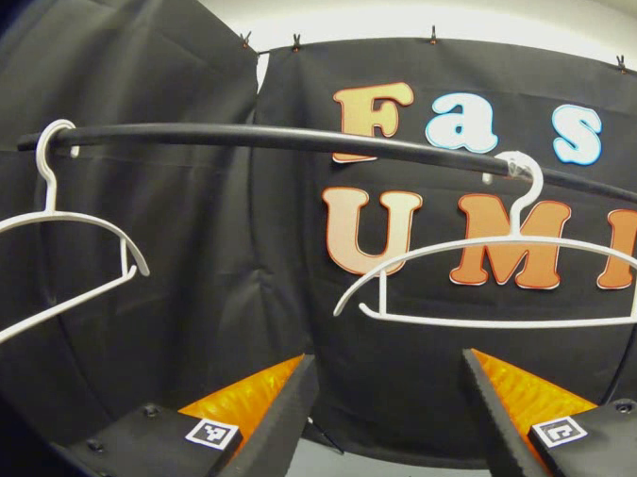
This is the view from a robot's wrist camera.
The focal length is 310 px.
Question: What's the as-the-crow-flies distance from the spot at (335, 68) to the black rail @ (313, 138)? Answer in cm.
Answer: 111.6 cm

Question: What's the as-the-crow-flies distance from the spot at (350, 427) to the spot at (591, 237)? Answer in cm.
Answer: 133.8 cm

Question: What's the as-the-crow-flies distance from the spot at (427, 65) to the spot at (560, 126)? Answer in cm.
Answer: 57.0 cm

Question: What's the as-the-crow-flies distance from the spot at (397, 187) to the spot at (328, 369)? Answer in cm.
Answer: 83.6 cm

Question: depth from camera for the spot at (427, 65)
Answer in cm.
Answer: 92.4 cm

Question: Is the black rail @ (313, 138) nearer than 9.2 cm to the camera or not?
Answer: no

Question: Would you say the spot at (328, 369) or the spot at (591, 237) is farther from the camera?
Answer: the spot at (328, 369)

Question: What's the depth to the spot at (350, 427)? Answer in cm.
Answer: 114.0 cm

